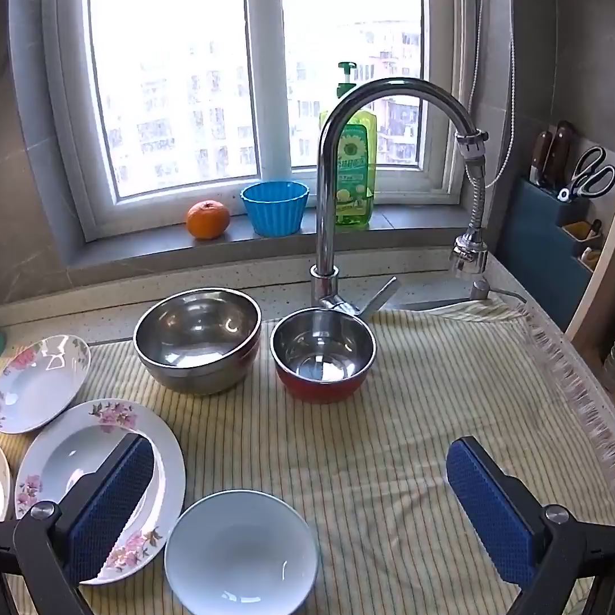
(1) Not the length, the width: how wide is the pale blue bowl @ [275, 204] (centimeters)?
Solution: 9.3 centimeters
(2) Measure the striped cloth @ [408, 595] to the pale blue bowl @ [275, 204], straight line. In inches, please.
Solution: That's roughly 20.6 inches.
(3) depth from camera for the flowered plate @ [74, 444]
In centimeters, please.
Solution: Approximately 31.4 centimeters.
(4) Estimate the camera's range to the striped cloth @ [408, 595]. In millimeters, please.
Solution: The camera is 224 millimeters from the striped cloth @ [408, 595].
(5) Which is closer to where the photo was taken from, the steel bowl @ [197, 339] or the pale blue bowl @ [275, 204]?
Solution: The steel bowl is closest.
